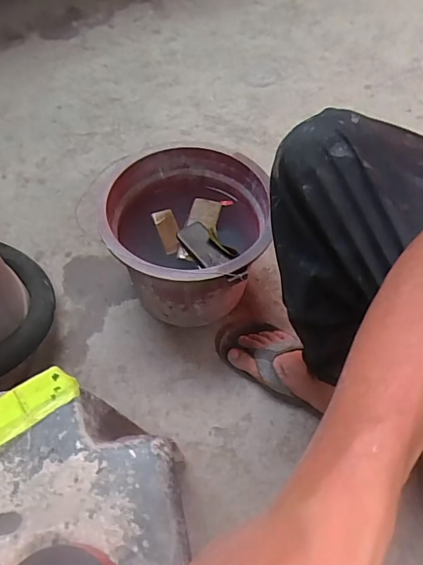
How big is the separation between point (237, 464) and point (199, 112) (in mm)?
810

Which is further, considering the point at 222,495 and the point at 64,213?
the point at 64,213

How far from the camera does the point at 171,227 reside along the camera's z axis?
2.420 feet

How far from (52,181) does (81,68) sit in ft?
1.177

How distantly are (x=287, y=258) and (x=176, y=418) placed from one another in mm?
364

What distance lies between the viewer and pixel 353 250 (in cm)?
40.5

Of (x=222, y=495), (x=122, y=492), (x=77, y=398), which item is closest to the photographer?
(x=122, y=492)

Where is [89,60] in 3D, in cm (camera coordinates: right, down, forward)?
(-30.8, -56.1, 111.6)

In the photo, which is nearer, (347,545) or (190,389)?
(347,545)

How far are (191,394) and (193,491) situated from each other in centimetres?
14.5

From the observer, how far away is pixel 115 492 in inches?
11.44

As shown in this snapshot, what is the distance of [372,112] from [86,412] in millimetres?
1083

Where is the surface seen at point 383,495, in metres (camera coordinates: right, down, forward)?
(0.075, 0.093, 0.192)

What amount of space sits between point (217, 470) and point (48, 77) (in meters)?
0.965

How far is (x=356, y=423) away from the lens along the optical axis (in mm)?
218

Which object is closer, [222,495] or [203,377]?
[222,495]

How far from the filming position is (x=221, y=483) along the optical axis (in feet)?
2.178

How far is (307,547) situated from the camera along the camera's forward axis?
0.186 m

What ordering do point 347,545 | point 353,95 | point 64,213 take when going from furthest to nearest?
point 353,95 > point 64,213 > point 347,545

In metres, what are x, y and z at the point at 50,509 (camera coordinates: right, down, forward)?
(-0.106, 0.150, 0.291)

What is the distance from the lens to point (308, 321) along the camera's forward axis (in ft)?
1.633

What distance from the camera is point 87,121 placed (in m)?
1.058

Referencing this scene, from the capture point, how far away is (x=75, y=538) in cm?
28.2
